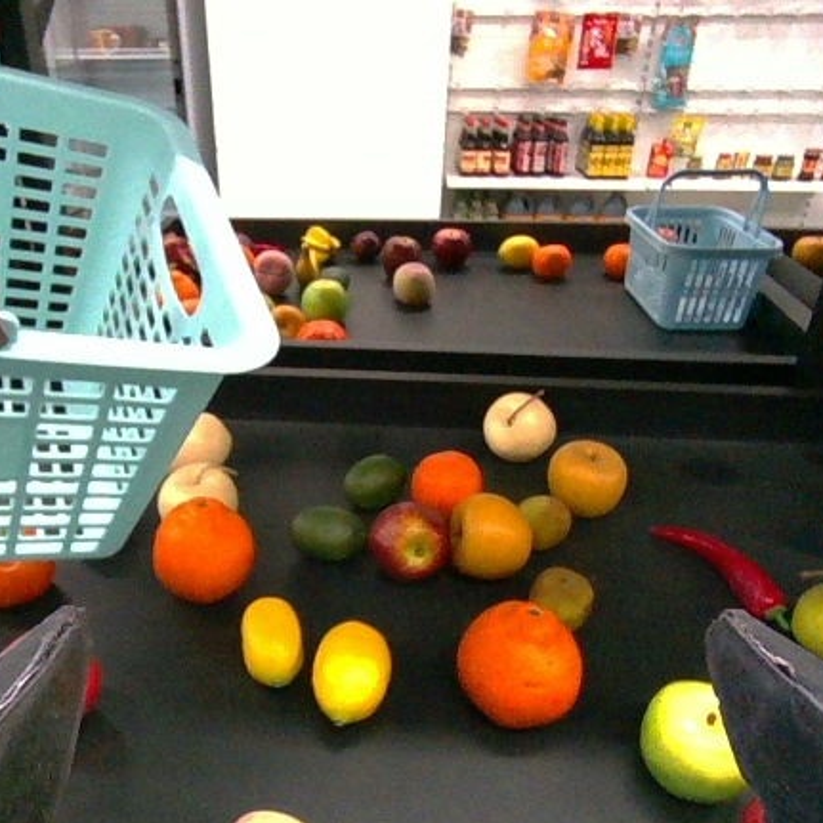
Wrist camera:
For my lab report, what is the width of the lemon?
The real-world width of the lemon is close to 66 millimeters.
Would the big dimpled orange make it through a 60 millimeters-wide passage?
no
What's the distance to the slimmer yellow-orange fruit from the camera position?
The image puts the slimmer yellow-orange fruit at a depth of 644 millimeters.
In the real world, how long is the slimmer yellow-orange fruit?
The overall length of the slimmer yellow-orange fruit works out to 78 millimeters.
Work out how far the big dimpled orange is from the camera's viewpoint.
The estimated depth of the big dimpled orange from the camera is 583 millimeters.
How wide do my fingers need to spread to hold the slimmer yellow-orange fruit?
The estimated width of the slimmer yellow-orange fruit is 53 millimeters.
